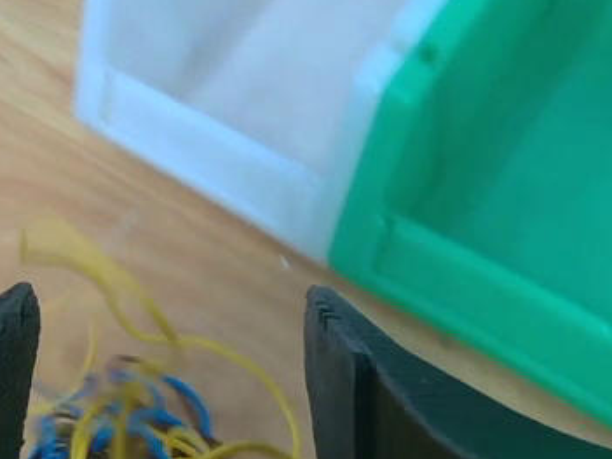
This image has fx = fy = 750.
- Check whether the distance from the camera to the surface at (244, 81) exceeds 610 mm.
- no
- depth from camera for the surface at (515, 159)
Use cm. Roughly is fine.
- 29 cm
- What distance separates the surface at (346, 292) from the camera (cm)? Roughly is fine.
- 28 cm
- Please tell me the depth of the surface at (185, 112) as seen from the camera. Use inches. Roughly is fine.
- 11 in
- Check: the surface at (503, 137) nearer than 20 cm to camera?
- no
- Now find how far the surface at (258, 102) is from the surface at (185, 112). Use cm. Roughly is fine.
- 6 cm
